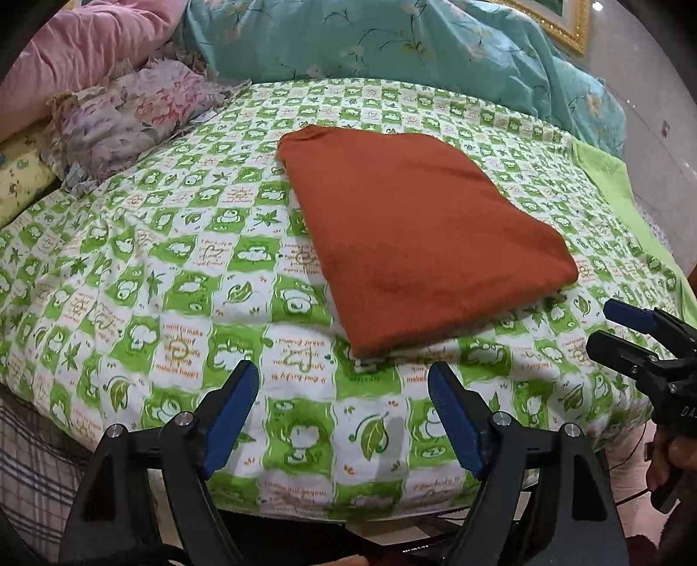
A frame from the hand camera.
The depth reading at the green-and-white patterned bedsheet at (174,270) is seven inches.
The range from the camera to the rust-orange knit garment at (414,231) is eight inches.
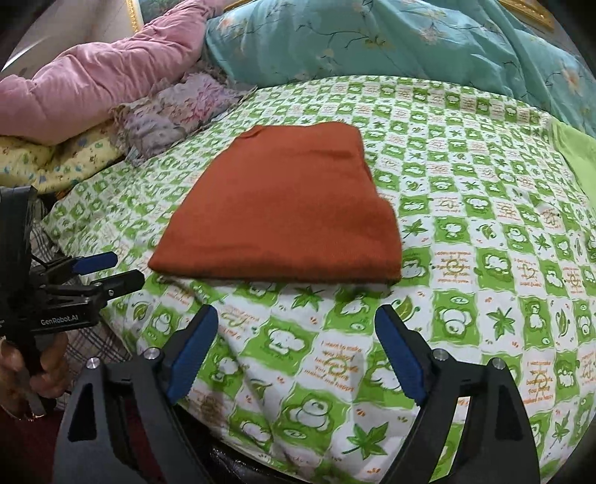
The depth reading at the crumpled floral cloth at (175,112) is twenty-one inches.
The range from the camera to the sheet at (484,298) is five inches.
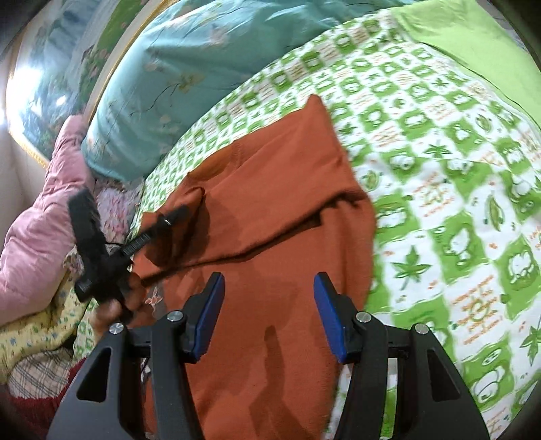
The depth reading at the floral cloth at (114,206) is twenty-four inches.
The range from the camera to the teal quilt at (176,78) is fifteen inches.
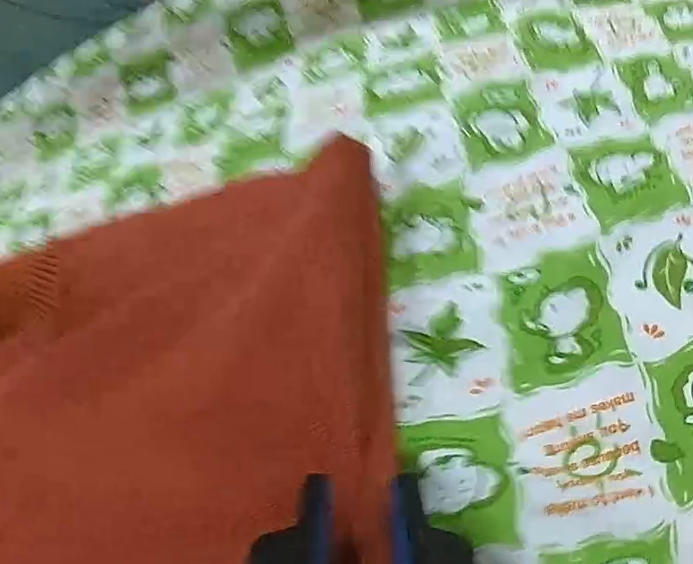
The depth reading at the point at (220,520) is six inches.
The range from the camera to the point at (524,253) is seven inches.
